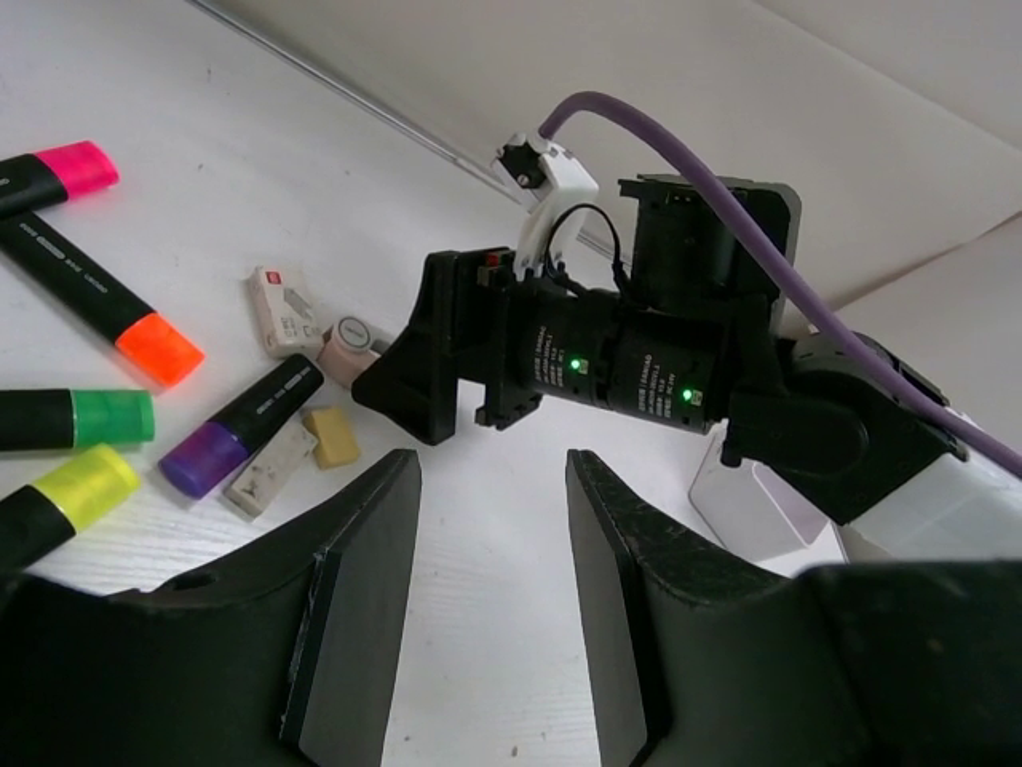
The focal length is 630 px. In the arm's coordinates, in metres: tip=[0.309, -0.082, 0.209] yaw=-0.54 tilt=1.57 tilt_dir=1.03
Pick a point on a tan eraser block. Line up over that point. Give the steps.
Tan eraser block: pixel (328, 422)
Where the gripper would land: (207, 654)
Offset right in the image ≈ 0.025 m
Offset up in the image ≈ 0.128 m
Image right, in the arm's axes = (cos(yaw), sin(yaw)) = (cos(-0.54), sin(-0.54)) = (0.858, -0.514)
Image up, in the arm's axes = (-sin(yaw), cos(yaw)) = (0.514, 0.858)
Move = offset right × image right + offset up × image up = 0.025 × (0.858, -0.514) + 0.128 × (0.514, 0.858) = (0.087, 0.097) m
Target = tip + move = (0.309, -0.082) + (0.087, 0.097) = (0.396, 0.015) m
Length of the move = √(0.087² + 0.097²) = 0.130 m
Lined up before the move (within 0.02 m)? 0.130 ≥ 0.02, so no
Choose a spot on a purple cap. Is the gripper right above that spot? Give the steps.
Purple cap: pixel (211, 454)
Where the gripper would land: (207, 654)
Offset right in the image ≈ -0.029 m
Offset up in the image ≈ 0.082 m
Image right, in the arm's axes = (cos(yaw), sin(yaw)) = (cos(-0.54), sin(-0.54)) = (0.858, -0.514)
Image up, in the arm's axes = (-sin(yaw), cos(yaw)) = (0.514, 0.858)
Move = offset right × image right + offset up × image up = -0.029 × (0.858, -0.514) + 0.082 × (0.514, 0.858) = (0.017, 0.085) m
Target = tip + move = (0.309, -0.082) + (0.017, 0.085) = (0.326, 0.003) m
Length of the move = √(0.017² + 0.085²) = 0.087 m
Lined up (within 0.02 m)? 0.087 ≥ 0.02, so no
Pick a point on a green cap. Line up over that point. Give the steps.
Green cap: pixel (107, 416)
Where the gripper would land: (207, 654)
Offset right in the image ≈ -0.075 m
Offset up in the image ≈ 0.082 m
Image right, in the arm's axes = (cos(yaw), sin(yaw)) = (cos(-0.54), sin(-0.54)) = (0.858, -0.514)
Image up, in the arm's axes = (-sin(yaw), cos(yaw)) = (0.514, 0.858)
Move = offset right × image right + offset up × image up = -0.075 × (0.858, -0.514) + 0.082 × (0.514, 0.858) = (-0.022, 0.109) m
Target = tip + move = (0.309, -0.082) + (-0.022, 0.109) = (0.287, 0.027) m
Length of the move = √((-0.022)² + 0.109²) = 0.111 m
Lined up before the move (within 0.02 m)? 0.111 ≥ 0.02, so no
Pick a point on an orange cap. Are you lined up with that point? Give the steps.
Orange cap: pixel (150, 342)
Where the gripper would land: (207, 654)
Offset right in the image ≈ -0.073 m
Offset up in the image ≈ 0.129 m
Image right, in the arm's axes = (cos(yaw), sin(yaw)) = (cos(-0.54), sin(-0.54)) = (0.858, -0.514)
Image up, in the arm's axes = (-sin(yaw), cos(yaw)) = (0.514, 0.858)
Move = offset right × image right + offset up × image up = -0.073 × (0.858, -0.514) + 0.129 × (0.514, 0.858) = (0.004, 0.148) m
Target = tip + move = (0.309, -0.082) + (0.004, 0.148) = (0.313, 0.066) m
Length of the move = √(0.004² + 0.148²) = 0.148 m
Lined up (within 0.02 m)? 0.148 ≥ 0.02, so no
